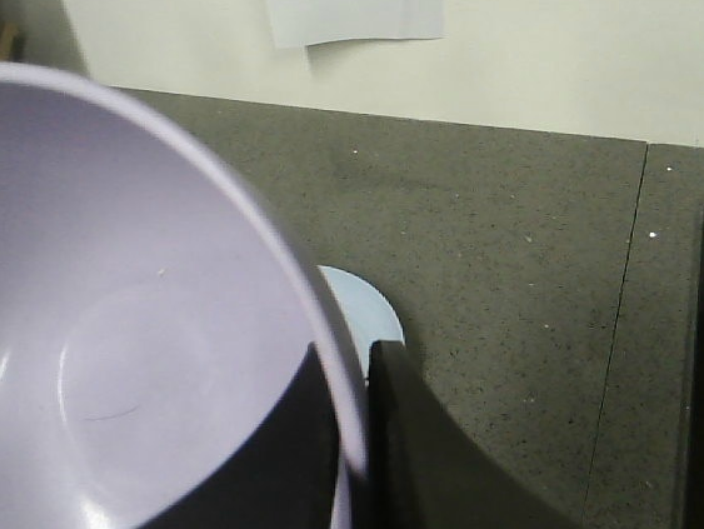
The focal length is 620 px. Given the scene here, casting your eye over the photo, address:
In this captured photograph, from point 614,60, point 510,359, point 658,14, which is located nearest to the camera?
point 510,359

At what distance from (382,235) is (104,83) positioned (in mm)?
659

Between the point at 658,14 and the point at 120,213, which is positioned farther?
the point at 658,14

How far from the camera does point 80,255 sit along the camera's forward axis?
156 mm

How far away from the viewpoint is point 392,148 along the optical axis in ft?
2.54

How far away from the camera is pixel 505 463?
466mm

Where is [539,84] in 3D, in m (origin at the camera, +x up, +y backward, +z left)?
(0.210, -0.712, -0.218)

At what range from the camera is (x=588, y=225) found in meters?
0.63

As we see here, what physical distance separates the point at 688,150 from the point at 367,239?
14.63 inches

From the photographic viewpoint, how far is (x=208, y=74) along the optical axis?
919mm

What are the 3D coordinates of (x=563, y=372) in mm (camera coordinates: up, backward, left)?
(-88, -512, -172)

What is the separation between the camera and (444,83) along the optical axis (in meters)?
0.76

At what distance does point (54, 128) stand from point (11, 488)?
9.2cm

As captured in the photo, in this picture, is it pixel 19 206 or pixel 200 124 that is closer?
pixel 19 206

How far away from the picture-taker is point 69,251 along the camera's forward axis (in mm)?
155

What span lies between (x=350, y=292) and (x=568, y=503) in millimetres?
249

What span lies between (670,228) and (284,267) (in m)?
0.60

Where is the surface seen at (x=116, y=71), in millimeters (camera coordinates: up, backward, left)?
(313, -999, 382)

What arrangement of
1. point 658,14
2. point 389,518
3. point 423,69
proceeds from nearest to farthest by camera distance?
point 389,518 < point 658,14 < point 423,69

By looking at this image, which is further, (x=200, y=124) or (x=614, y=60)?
(x=200, y=124)

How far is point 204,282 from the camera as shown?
0.15 meters

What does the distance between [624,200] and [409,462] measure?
63.6 centimetres

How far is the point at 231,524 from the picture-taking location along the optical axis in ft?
0.21
